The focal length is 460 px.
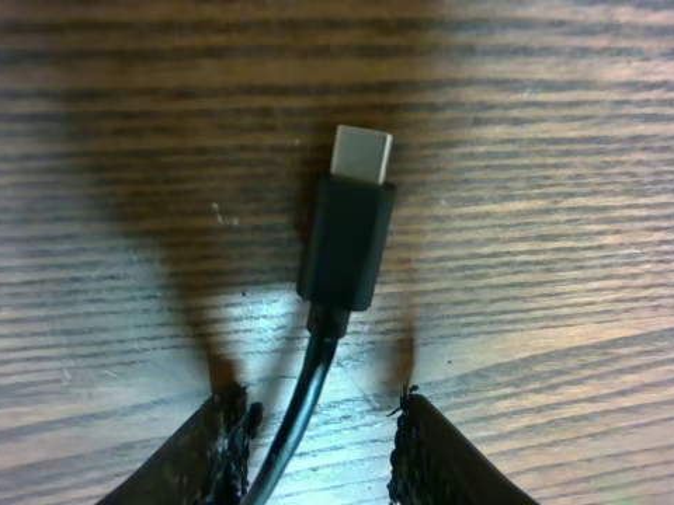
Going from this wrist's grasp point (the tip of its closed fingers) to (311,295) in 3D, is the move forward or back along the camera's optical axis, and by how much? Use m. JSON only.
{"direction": "back", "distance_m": 0.019}

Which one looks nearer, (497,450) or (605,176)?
(605,176)

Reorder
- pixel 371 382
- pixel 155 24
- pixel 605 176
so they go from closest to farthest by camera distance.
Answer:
pixel 155 24 < pixel 605 176 < pixel 371 382

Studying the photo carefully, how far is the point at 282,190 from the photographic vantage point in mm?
72

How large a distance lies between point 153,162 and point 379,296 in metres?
0.046

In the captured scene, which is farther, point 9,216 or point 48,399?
point 48,399

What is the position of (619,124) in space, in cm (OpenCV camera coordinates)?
(4.5, -2.0, 7.3)

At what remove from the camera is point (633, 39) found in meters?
0.066

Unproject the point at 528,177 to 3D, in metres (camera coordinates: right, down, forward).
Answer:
(0.032, -0.012, 0.076)

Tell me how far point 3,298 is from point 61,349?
1.4cm

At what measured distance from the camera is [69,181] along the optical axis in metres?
0.067

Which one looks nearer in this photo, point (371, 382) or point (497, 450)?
point (371, 382)

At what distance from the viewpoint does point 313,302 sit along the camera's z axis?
7.7 cm

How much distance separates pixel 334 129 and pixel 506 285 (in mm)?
46

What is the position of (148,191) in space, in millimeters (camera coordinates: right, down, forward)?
(-29, -9, 69)

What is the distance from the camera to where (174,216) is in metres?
0.072

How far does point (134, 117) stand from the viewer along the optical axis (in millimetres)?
63

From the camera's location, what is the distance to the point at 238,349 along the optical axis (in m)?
0.089

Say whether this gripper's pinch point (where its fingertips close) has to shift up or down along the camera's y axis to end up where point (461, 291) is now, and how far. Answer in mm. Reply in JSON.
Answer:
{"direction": "up", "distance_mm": 27}

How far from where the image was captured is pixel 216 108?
6.4 centimetres

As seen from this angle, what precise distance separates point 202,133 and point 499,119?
4.5 cm

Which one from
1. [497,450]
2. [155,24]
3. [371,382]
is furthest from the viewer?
[497,450]

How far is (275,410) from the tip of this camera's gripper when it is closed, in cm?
1.2

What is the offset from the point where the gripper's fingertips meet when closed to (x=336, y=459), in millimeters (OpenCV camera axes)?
(2, 17, 18)

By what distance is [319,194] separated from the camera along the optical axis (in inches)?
2.76

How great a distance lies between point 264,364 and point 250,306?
0.015 meters

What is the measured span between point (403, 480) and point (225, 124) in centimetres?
7.5
